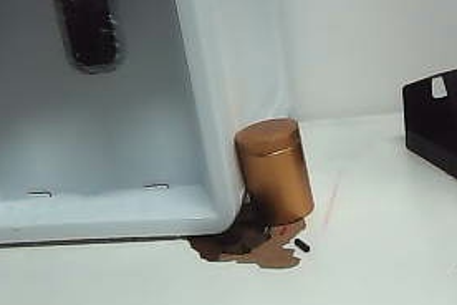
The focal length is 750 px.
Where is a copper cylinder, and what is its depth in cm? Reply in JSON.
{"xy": [267, 146], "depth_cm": 53.2}
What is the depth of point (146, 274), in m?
0.523
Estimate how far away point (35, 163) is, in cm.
60.7
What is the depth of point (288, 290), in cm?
47.1
